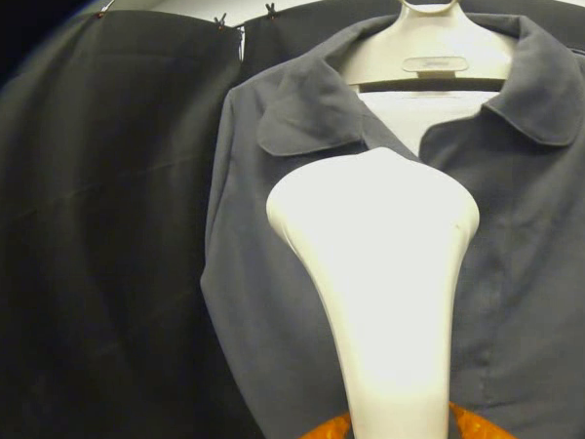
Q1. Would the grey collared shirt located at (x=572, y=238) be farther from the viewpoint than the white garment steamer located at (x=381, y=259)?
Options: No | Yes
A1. Yes

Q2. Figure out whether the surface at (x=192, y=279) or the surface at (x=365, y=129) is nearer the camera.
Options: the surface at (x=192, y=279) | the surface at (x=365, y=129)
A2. the surface at (x=365, y=129)

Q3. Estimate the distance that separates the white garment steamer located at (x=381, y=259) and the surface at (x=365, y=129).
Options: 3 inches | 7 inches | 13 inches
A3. 7 inches

